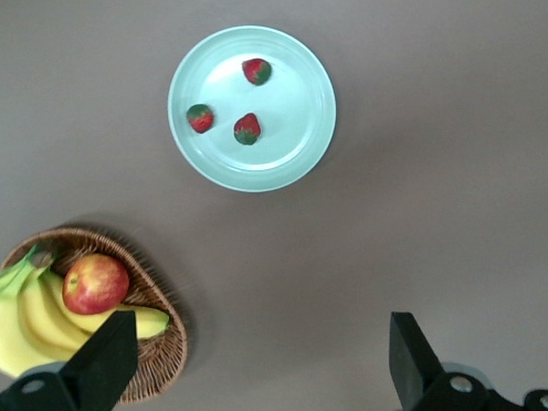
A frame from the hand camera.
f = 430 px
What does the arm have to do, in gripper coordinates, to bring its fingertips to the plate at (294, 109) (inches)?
right by 0.5 in, then up by 3.6 in, then forward by 14.5 in
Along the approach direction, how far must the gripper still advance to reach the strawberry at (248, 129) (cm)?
approximately 34.7 cm
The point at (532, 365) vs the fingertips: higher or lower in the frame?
lower
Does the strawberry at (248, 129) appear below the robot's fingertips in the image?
nope
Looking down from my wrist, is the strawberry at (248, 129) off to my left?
yep
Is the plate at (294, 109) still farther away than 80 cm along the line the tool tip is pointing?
nope
